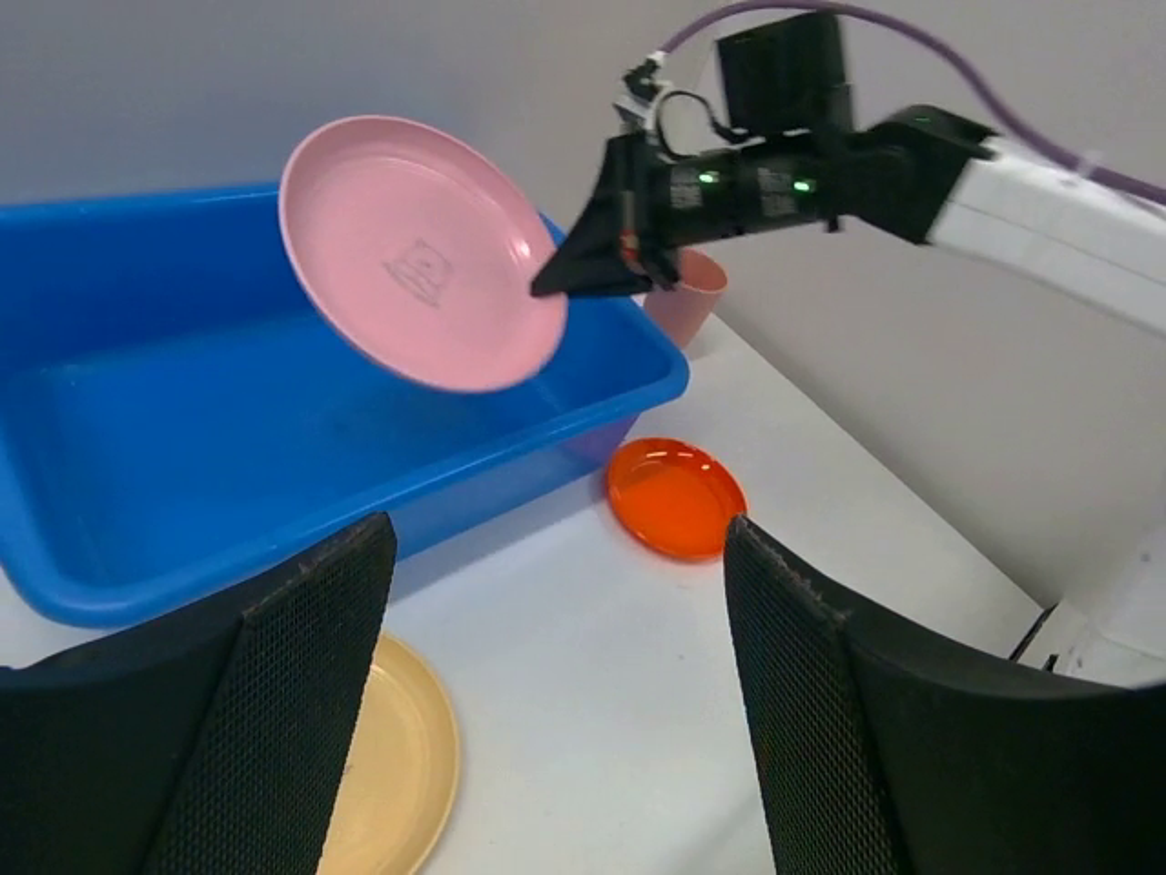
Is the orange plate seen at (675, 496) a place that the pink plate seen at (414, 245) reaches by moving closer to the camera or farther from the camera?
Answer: Farther.
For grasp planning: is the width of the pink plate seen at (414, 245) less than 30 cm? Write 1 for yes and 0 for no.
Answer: 1
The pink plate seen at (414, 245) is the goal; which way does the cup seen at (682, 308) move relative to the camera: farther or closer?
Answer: Closer.
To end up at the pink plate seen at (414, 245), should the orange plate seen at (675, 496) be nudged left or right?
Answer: Left.
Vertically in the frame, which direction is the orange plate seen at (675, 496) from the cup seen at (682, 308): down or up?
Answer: Down.
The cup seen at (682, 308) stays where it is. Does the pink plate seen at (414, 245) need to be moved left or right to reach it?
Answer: Right.
